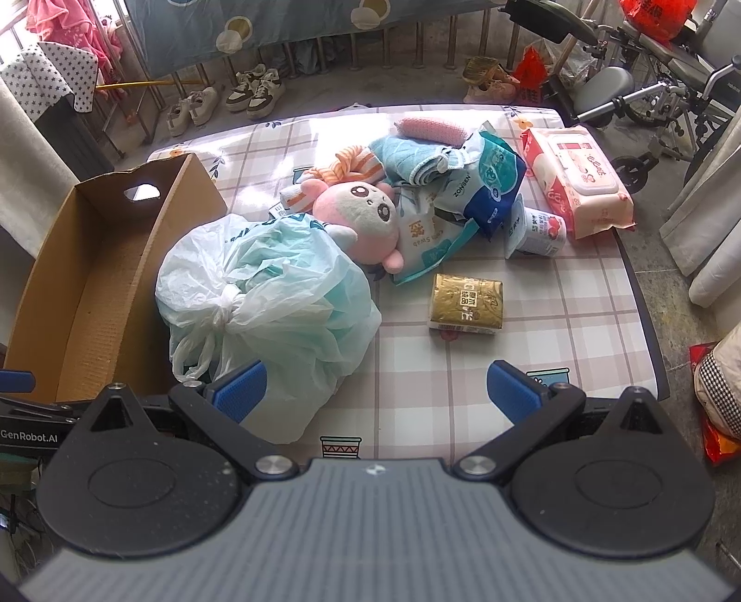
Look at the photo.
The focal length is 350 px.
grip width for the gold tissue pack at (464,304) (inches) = 3
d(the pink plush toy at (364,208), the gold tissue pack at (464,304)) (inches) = 6
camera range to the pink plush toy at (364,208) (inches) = 14
